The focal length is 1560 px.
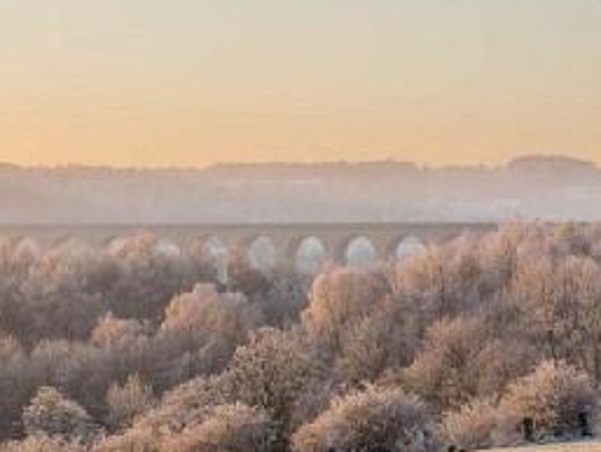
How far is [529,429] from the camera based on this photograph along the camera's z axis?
64.9 metres

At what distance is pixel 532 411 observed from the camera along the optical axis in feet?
238

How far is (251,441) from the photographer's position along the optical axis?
2681 inches

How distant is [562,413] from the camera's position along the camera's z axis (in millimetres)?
72819

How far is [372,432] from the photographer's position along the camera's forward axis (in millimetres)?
68243

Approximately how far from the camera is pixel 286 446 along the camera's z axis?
7296 centimetres

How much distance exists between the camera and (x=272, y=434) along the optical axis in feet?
237

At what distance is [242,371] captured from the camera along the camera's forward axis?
3114 inches

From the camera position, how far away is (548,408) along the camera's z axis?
73.1 meters
